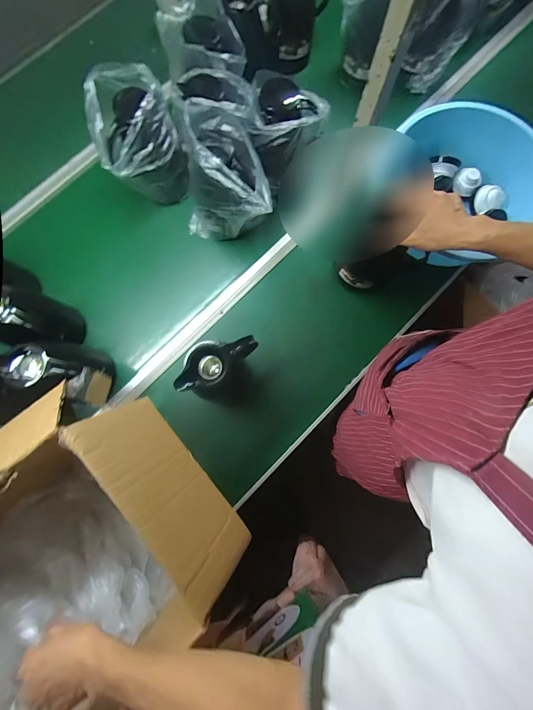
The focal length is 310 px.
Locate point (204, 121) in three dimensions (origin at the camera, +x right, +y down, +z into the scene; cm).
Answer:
(-11.3, -42.5, 55.5)

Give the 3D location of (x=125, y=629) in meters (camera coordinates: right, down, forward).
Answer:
(-0.230, 0.448, 0.497)

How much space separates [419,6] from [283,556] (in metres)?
1.09

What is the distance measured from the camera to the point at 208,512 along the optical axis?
0.46 meters

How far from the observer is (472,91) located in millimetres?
954

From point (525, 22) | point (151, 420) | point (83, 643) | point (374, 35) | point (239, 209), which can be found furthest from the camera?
point (525, 22)

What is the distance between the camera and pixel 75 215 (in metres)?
0.75

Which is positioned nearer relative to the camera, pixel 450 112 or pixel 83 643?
pixel 83 643

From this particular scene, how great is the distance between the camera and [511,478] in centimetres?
18.1

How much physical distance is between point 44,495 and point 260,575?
0.56m

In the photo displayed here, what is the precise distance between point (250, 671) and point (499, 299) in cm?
85.5

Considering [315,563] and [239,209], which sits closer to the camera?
[239,209]

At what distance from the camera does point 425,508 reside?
36.9cm

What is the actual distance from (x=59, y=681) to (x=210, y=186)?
74.2 cm

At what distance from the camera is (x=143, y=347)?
1.01m

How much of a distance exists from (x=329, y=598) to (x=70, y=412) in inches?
28.92

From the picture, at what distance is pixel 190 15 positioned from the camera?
604 mm

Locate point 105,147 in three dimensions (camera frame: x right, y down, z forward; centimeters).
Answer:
(-31.1, -40.0, 58.8)

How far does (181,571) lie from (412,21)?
751mm

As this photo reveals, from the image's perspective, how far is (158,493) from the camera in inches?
16.88

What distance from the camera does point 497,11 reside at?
0.75 m

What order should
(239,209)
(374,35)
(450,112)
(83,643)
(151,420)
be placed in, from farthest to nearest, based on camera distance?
(374,35) → (450,112) → (239,209) → (151,420) → (83,643)

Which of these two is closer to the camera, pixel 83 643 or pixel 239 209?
pixel 83 643
